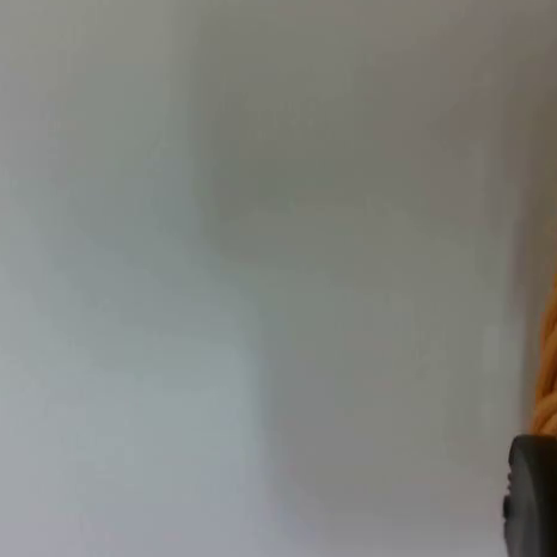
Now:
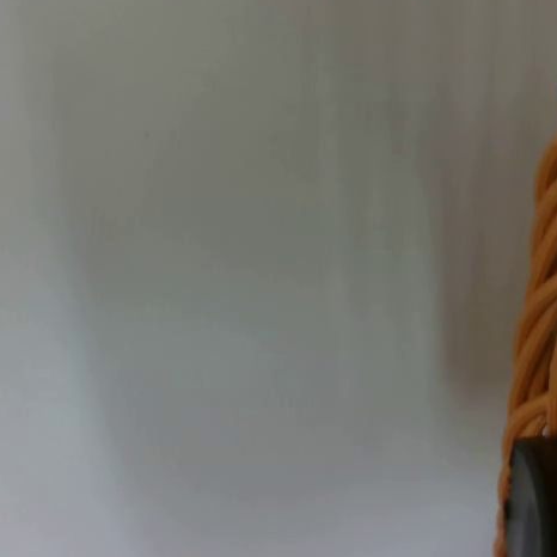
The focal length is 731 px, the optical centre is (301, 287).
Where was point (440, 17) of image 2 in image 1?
out of view
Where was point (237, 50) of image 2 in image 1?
[122, 19]
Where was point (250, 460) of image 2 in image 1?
[180, 472]
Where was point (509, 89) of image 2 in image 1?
[519, 59]
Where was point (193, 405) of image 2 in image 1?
[105, 414]
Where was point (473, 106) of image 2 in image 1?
[464, 83]
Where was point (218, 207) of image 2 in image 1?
[115, 205]
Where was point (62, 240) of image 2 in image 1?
out of view
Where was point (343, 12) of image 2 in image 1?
out of view
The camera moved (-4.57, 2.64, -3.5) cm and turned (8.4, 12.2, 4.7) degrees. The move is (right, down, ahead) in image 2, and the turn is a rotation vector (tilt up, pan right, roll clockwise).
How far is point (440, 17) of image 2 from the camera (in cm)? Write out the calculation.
Same point in image 1: out of view, so can't triangulate
Depth by eye ≈ 17.4 cm
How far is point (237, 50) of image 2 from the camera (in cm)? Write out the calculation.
Same point in image 1: (122, 19)
Lens distortion: small
With the camera's turn undone = (122, 19) rotated by (-8.4, -12.2, -4.7) degrees = (-62, 141)
Parallax in x = -62 - 237 = -299 px
Pixels from centre = -62 - 301 = -363 px
Depth = (focal length · move right - pixels from centre · move ahead) / parallax = (731 · (-4.57) - (-363) · (-3.5)) / (-299) = (-3340.67 - 1270.5) / (-299) = -4611.17 / (-299) = 15.4 cm
